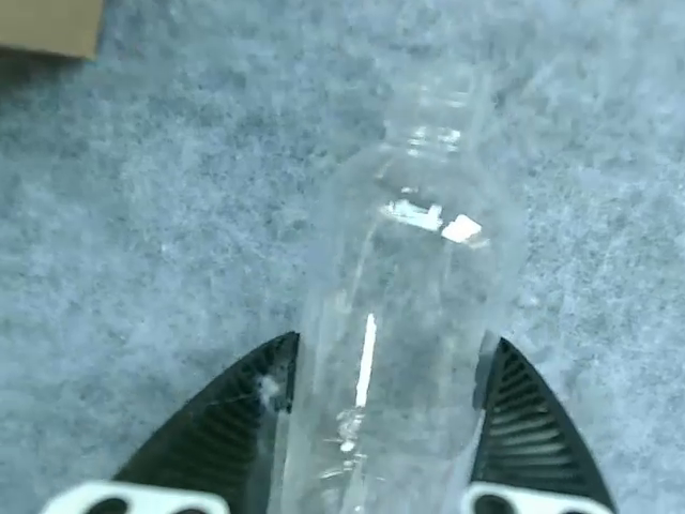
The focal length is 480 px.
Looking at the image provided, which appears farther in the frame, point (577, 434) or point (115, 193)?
point (115, 193)

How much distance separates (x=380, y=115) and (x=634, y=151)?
6.0 cm

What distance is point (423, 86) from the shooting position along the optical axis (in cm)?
10.8

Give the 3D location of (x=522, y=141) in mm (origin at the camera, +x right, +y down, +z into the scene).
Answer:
(39, -27, 113)

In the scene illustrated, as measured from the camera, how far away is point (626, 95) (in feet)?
0.36

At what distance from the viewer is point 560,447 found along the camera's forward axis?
0.09 meters

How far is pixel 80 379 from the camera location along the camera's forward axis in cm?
12.9

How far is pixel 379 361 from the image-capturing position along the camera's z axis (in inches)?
4.87

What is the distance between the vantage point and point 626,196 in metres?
0.12

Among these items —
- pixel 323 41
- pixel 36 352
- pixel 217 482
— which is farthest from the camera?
pixel 36 352

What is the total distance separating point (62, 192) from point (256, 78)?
53mm

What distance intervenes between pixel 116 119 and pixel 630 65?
0.381 feet

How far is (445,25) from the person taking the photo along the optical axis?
0.10 metres

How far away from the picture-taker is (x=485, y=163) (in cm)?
11.4

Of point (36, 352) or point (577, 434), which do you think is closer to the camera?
point (577, 434)

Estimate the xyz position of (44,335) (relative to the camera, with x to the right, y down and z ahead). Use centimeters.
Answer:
(-8.0, 2.0, 12.5)

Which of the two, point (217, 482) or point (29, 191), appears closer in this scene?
point (217, 482)

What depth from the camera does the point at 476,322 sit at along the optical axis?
0.395ft

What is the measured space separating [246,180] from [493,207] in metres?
0.06

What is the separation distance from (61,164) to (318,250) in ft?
0.20

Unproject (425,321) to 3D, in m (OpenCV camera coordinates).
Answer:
(0.018, 0.016, 0.120)

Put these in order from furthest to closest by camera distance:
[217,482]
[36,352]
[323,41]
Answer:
[36,352]
[323,41]
[217,482]

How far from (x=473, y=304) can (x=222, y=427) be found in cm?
6.5
